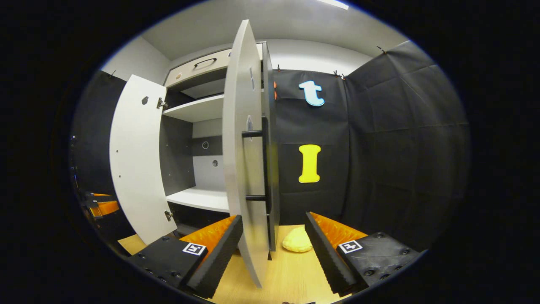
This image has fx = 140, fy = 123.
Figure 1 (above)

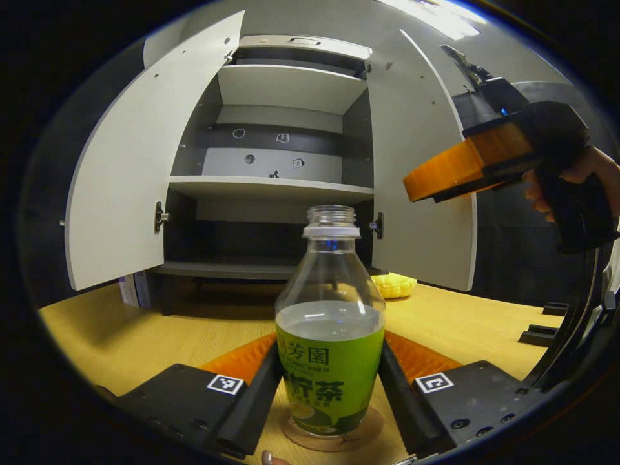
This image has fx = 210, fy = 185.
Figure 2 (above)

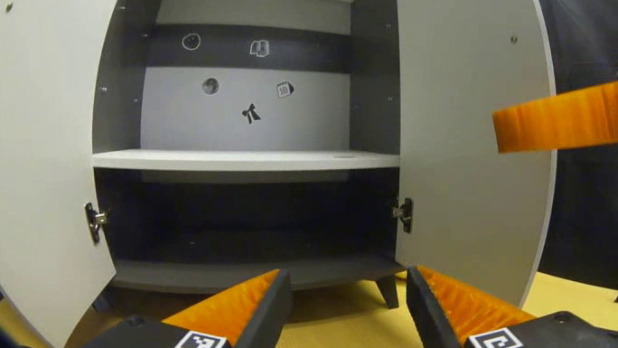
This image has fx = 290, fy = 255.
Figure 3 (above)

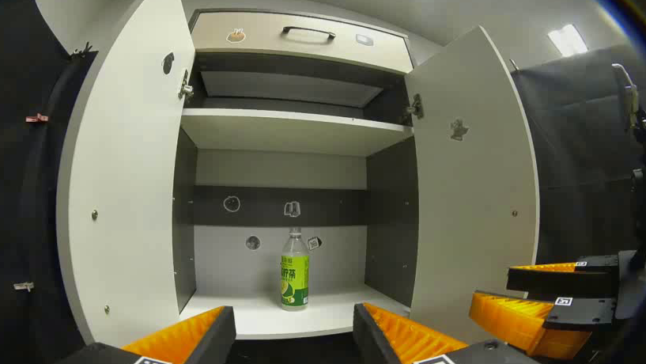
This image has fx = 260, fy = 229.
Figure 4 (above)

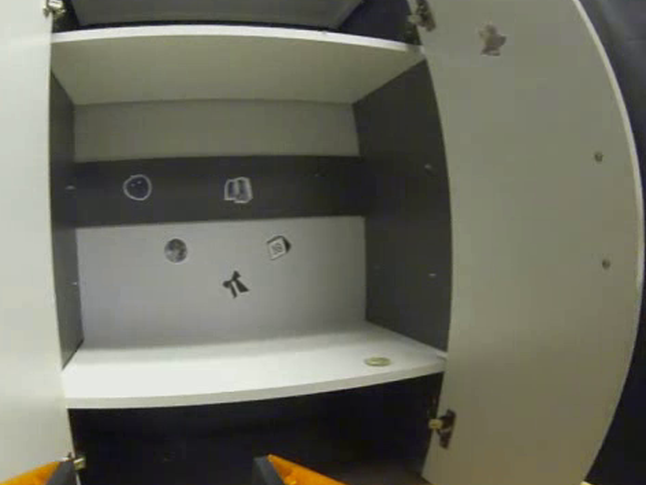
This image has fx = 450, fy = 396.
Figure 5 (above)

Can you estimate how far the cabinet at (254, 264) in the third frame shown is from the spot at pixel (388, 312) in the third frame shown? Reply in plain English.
In the real scene, the spot at pixel (388, 312) in the third frame shown and the cabinet at (254, 264) in the third frame shown are separated by 261 mm, point to point.
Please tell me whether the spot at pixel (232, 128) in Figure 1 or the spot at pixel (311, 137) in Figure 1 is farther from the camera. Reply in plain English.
Of the pair the spot at pixel (232, 128) in Figure 1 and the spot at pixel (311, 137) in Figure 1, the one farther out is the spot at pixel (311, 137) in Figure 1.
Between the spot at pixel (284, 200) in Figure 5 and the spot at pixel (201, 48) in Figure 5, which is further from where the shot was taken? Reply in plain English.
Between the spot at pixel (201, 48) in Figure 5 and the spot at pixel (284, 200) in Figure 5, the object deeper in the scene is the spot at pixel (284, 200) in Figure 5.
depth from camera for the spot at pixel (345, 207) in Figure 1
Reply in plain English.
Relative to the camera, the spot at pixel (345, 207) in Figure 1 sits at a depth of 956 mm.
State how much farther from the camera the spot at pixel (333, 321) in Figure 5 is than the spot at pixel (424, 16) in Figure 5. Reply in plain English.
Subtracting the depth of the spot at pixel (424, 16) in Figure 5 from that of the spot at pixel (333, 321) in Figure 5 gives 282 mm.
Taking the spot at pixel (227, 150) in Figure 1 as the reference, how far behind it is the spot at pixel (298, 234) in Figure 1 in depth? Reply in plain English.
The difference in camera distance, the spot at pixel (298, 234) in Figure 1 minus the spot at pixel (227, 150) in Figure 1, is 388 mm.
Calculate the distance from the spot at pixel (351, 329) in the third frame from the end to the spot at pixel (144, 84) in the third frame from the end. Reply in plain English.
distance from the spot at pixel (351, 329) in the third frame from the end to the spot at pixel (144, 84) in the third frame from the end is roughly 700 mm
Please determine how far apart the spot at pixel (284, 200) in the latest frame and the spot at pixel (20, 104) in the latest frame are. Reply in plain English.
The segment joining the spot at pixel (284, 200) in the latest frame and the spot at pixel (20, 104) in the latest frame has a length of 494 mm.
